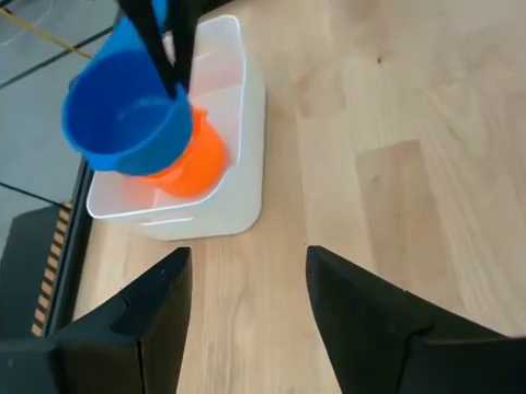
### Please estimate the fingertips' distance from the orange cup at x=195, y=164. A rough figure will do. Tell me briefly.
Distance from the fingertips to the orange cup at x=195, y=164: 209mm.

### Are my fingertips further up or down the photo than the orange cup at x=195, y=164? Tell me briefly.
The fingertips are further down in the photo.

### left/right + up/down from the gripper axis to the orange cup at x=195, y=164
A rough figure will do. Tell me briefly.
Shift 33mm to the left and 21mm down.

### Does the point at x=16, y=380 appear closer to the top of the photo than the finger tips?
No.

